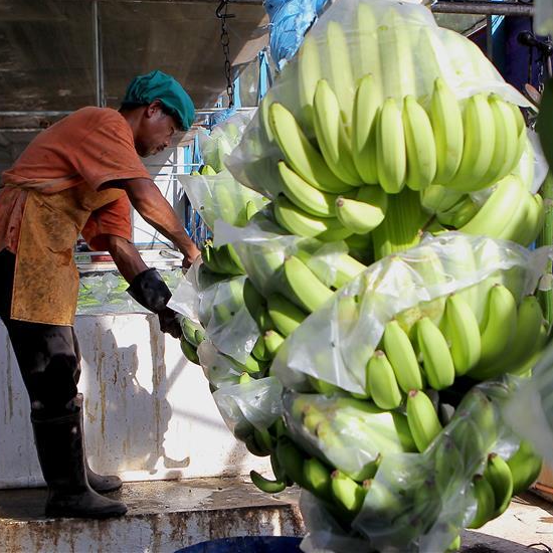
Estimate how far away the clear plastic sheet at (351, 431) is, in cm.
150.6
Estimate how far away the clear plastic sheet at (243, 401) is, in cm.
202.1
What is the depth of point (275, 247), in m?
1.714
